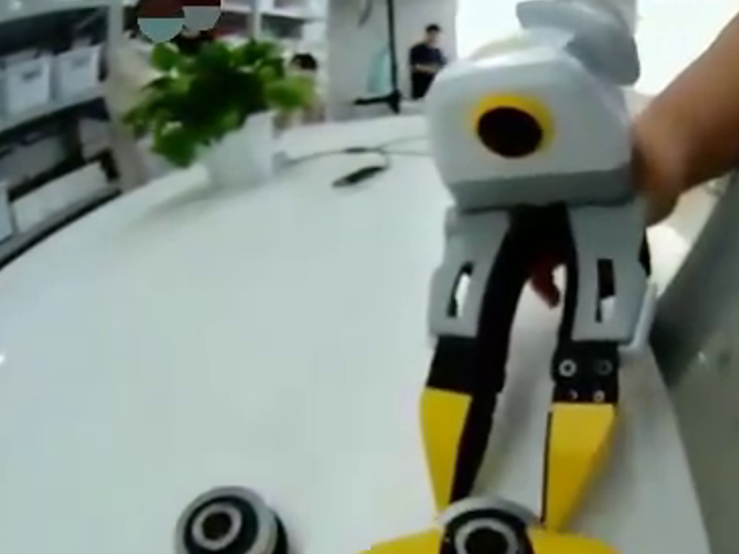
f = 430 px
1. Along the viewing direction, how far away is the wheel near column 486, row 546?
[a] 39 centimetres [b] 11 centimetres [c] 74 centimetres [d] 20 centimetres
b
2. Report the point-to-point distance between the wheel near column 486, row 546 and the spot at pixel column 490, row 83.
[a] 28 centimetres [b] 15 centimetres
b
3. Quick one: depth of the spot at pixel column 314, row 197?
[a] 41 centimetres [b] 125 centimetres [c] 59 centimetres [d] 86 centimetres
c
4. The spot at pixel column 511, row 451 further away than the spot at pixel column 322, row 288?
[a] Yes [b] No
b
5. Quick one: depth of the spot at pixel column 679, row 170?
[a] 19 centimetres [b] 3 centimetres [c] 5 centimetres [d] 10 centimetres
a
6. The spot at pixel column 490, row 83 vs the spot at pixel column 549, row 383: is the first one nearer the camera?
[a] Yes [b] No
a
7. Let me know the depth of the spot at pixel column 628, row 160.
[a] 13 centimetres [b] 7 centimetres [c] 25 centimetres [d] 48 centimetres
a
